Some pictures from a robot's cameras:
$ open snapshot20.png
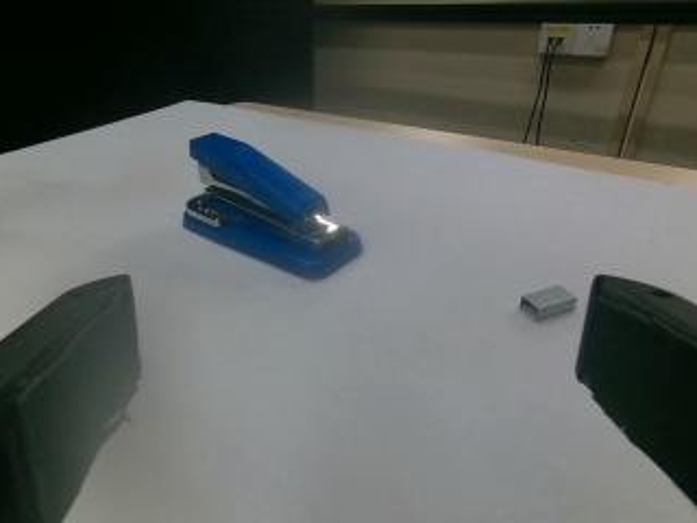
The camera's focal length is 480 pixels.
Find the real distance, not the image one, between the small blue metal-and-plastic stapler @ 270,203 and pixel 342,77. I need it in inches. approximately 61.2 in
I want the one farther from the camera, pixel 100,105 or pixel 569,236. pixel 100,105
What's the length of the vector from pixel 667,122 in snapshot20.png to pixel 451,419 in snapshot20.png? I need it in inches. approximately 56.4 in
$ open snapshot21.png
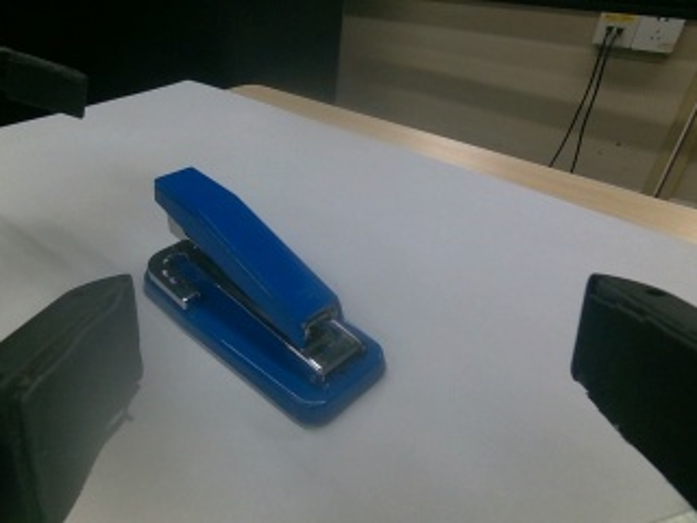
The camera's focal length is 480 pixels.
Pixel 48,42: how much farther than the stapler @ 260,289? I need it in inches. approximately 21.3 in
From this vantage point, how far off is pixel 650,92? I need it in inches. approximately 48.0 in
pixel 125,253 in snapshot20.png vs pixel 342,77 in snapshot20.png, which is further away pixel 342,77 in snapshot20.png
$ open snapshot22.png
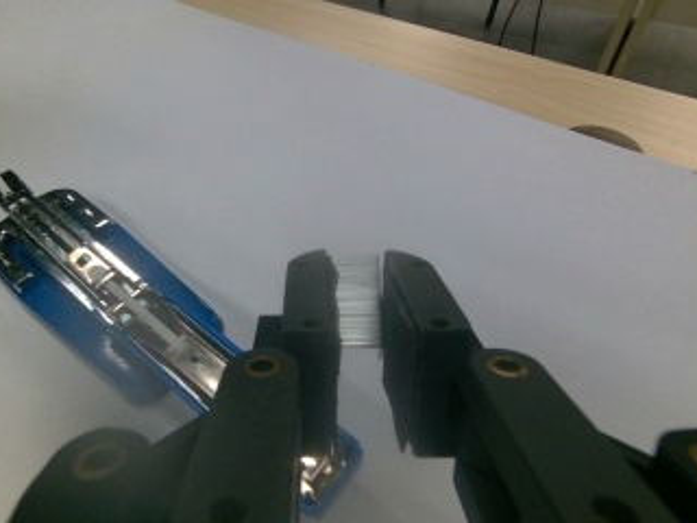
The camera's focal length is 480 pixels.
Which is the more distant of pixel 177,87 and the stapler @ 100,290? pixel 177,87
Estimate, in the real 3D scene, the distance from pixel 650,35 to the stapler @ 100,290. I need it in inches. approximately 66.7 in
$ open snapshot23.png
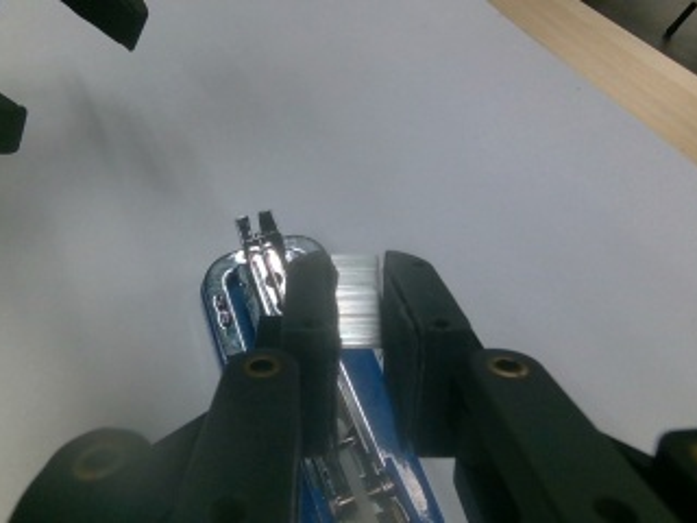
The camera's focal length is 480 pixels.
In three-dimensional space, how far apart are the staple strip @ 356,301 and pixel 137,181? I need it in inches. approximately 7.6 in
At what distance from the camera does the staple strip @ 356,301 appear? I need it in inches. approximately 3.6 in
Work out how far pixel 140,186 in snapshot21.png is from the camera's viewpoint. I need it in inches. approximately 13.5 in
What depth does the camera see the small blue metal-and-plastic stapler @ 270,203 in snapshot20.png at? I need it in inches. approximately 11.3 in
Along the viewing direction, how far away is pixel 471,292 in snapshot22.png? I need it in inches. approximately 8.4 in
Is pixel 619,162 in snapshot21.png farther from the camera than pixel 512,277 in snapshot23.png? yes
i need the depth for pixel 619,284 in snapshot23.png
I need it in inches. approximately 8.5 in
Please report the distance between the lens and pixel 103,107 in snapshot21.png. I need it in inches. approximately 19.4 in
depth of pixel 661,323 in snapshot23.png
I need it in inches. approximately 8.1 in
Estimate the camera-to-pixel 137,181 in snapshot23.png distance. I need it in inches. approximately 9.5 in
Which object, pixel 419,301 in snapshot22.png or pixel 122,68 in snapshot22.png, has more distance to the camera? pixel 122,68 in snapshot22.png
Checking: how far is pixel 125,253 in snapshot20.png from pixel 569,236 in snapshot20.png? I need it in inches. approximately 11.4 in
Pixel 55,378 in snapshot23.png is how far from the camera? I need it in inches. approximately 7.1 in
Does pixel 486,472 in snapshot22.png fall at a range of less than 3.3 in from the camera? yes
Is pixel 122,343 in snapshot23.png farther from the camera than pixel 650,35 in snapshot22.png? no
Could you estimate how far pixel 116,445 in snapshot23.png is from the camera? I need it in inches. approximately 2.2 in
